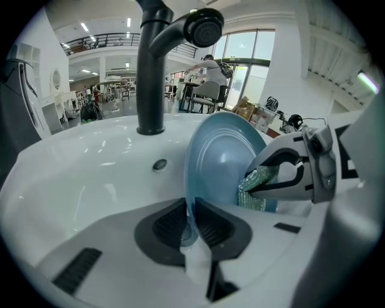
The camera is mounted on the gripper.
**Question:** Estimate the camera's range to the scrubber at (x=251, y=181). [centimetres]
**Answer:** 11.6

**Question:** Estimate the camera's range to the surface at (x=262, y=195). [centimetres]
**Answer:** 10.6

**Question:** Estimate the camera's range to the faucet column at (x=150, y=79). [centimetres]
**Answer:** 8.7

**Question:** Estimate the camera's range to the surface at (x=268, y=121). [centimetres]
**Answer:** 225.9

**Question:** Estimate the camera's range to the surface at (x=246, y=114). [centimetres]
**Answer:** 254.8

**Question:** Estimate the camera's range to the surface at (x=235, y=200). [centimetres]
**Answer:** 13.7

